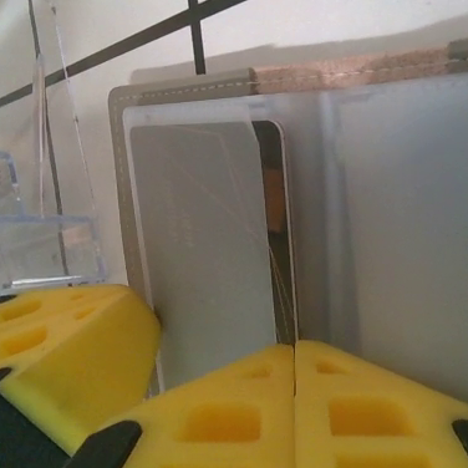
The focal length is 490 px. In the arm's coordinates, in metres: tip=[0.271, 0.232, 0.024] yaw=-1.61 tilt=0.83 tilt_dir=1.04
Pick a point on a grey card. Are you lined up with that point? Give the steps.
Grey card: at (198, 245)
Spot straight below the gripper: (324, 356)
Offset right in the image ≈ -0.035 m
Offset up in the image ≈ 0.019 m
Image right, in the arm's axes = (cos(yaw), sin(yaw)) = (cos(-1.61), sin(-1.61)) = (-0.039, -0.999)
Image up, in the arm's axes = (-sin(yaw), cos(yaw)) = (0.999, -0.039)
Move = offset right · image right + offset up · image up = -0.035 · (-0.039, -0.999) + 0.019 · (0.999, -0.039) = (0.020, 0.034) m
New position = tip + move = (0.271, 0.232) + (0.020, 0.034) = (0.291, 0.266) m
Distance to move = √(0.020² + 0.034²) = 0.039 m
Lined up (within 0.02 m)? 0.039 ≥ 0.02, so no
